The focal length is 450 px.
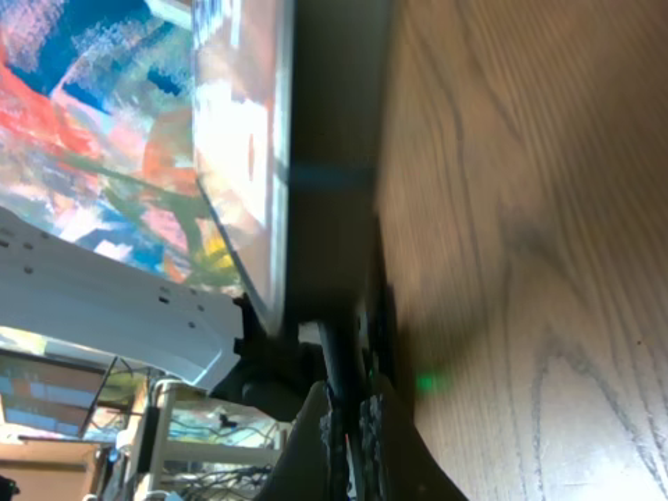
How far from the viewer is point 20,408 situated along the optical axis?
1.868 meters

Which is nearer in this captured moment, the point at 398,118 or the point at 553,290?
the point at 553,290

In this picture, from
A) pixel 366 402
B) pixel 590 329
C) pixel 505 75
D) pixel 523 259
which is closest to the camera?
pixel 366 402

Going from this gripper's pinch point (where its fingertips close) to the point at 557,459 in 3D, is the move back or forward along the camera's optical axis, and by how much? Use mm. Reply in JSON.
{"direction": "forward", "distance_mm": 175}

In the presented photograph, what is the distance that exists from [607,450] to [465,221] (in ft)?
0.677

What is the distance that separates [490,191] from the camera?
0.378 metres

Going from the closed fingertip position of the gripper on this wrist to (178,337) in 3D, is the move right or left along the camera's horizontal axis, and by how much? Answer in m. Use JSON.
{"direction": "left", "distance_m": 0.111}

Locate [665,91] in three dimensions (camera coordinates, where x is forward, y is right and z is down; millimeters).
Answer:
(266, 199, -96)

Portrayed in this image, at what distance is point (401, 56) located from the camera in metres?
0.584

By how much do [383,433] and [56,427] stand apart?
2556mm

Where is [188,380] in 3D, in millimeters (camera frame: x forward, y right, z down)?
(342, -110, 98)

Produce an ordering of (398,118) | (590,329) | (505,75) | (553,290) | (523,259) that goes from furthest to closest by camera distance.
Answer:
1. (398,118)
2. (505,75)
3. (523,259)
4. (553,290)
5. (590,329)

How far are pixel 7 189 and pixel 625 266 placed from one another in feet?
3.997

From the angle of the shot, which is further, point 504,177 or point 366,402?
point 504,177

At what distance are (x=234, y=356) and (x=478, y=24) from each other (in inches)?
15.62

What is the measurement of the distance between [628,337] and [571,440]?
0.230 ft

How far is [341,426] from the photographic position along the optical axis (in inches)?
3.02

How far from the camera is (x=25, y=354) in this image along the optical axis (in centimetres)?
143.5

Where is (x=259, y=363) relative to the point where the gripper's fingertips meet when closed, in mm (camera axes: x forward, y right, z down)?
(263, -59, 55)

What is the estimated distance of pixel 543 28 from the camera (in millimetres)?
370

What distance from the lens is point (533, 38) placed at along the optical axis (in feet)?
1.237

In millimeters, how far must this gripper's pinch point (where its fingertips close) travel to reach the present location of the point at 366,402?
17

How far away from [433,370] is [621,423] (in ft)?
0.530

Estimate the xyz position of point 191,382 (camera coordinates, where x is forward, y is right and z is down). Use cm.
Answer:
(34.2, -10.8, 9.9)

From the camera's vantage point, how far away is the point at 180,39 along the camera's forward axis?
2.498 feet

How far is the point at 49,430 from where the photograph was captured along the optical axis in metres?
2.138
